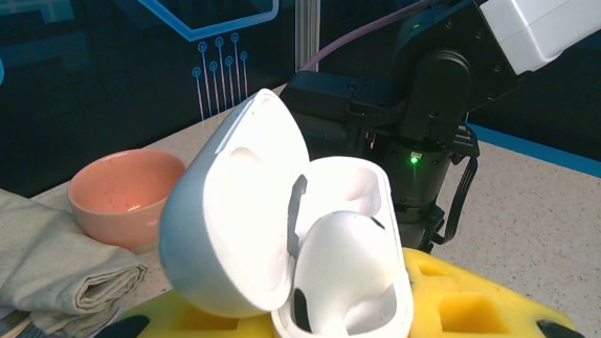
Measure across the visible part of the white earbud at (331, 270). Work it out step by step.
True span ≈ 1.3 cm
Opposite edges: (299, 254), (379, 294)
Span in the image = √((379 - 299)² + (294 - 254)²) = 89 px
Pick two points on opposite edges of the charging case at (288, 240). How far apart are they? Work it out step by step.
True span ≈ 3.8 cm
Opposite edges: (189, 168), (408, 328)
Span in the image = √((408 - 189)² + (328 - 168)²) = 271 px
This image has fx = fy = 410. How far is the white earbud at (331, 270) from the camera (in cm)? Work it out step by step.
Depth = focal length · true span / span in the image = 410 · 1.3 / 89 = 6.0 cm
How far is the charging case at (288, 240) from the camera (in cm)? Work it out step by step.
Depth = focal length · true span / span in the image = 410 · 3.8 / 271 = 5.7 cm
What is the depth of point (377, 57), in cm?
82.3
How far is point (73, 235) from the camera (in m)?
0.393
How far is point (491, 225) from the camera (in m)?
0.498
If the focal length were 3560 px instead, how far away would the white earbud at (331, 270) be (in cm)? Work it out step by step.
Depth = focal length · true span / span in the image = 3560 · 1.3 / 89 = 52.0 cm
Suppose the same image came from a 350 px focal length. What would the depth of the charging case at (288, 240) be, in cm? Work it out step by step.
Depth = focal length · true span / span in the image = 350 · 3.8 / 271 = 4.9 cm
